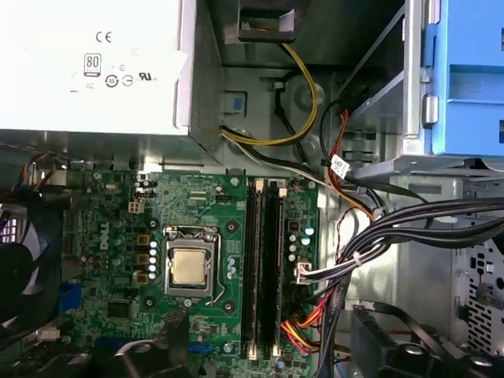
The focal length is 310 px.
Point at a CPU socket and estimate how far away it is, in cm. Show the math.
Position in the image: (193, 247)
Edges: (192, 227), (192, 301)
Apparent size = 301 - 227 = 74 px
Physical size ≈ 6.9 cm
Depth = focal length × physical size / apparent size = 310 × 6.9 / 74 = 28.9 cm
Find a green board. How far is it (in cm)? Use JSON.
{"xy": [104, 235], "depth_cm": 29.6}
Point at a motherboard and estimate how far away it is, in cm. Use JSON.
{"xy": [210, 246], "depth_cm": 29.0}
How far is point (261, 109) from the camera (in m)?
0.31
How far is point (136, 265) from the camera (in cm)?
29.5
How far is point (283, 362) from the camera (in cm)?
28.8
